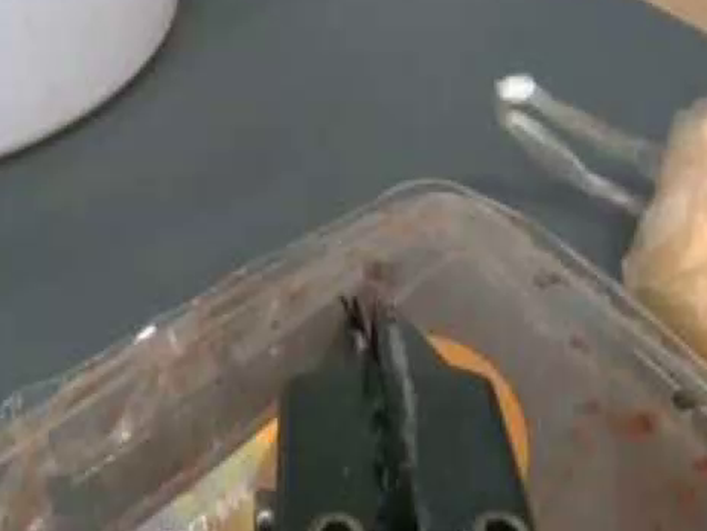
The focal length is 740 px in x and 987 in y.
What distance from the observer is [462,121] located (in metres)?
0.251

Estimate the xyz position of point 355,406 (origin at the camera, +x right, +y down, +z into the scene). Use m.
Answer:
(0.000, 0.017, 0.119)

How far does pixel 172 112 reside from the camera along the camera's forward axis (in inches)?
9.98

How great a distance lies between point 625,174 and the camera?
0.762 ft

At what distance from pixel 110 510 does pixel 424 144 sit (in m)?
0.134

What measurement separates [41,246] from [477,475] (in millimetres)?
151

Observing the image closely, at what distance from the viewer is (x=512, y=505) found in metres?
0.102

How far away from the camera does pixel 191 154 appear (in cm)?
23.8

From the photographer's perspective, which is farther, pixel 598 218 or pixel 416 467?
pixel 598 218

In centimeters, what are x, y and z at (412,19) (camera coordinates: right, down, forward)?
(2.2, -7.1, 29.7)

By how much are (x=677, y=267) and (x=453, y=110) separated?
10.1cm

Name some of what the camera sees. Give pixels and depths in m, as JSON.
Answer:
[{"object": "tray", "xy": [32, 525], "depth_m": 0.149}]

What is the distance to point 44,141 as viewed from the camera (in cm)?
24.2

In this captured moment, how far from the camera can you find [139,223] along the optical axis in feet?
0.710

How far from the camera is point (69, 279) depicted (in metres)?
0.201

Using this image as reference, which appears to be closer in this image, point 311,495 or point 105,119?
point 311,495

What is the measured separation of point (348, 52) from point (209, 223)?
8.9 centimetres

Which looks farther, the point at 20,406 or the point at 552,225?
the point at 552,225
